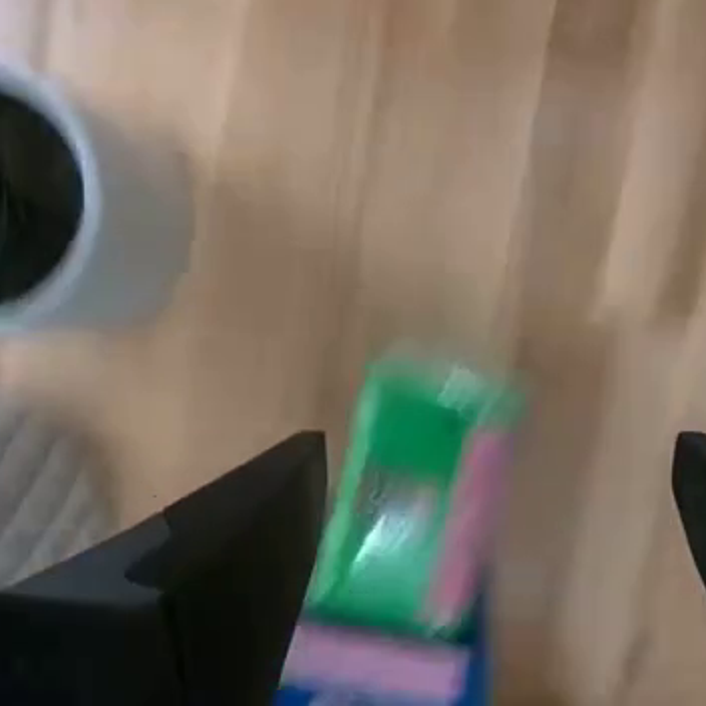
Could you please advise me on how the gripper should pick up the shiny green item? Close the jaws gently across its narrower sides, so that its glossy surface isn't crushed or allowed to slip.
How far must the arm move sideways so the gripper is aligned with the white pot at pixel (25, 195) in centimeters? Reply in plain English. Roughly 16.1 cm to the left for the white pot at pixel (25, 195).
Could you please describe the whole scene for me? A camera looks down past two black gripper jaws at a light wooden surface, and the view is blurred. A glossy green item with pink and blue parts lies near the jaws. On the left are a pale cylindrical container with a dark interior and, below it, something grey with a ridged or quilted look.
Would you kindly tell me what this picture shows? It is a blurry view, past black gripper jaws, of a wooden surface with a shiny green and pink item and a pale round container that is dark inside.
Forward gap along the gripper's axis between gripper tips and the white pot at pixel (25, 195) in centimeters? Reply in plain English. That'd be 13.5 cm.
